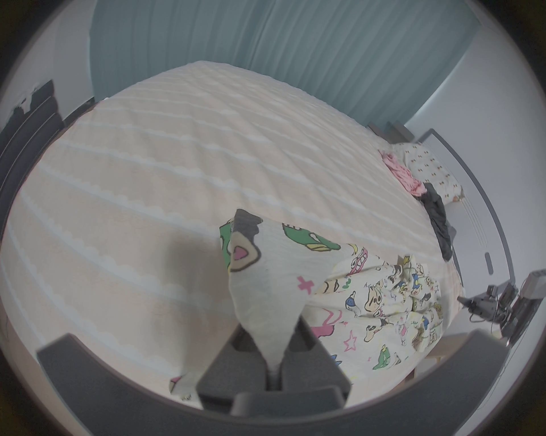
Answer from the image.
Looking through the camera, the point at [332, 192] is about 30.0 centimeters away.
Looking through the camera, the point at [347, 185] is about 34.1 centimeters away.
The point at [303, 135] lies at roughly 38.4 centimeters from the camera.
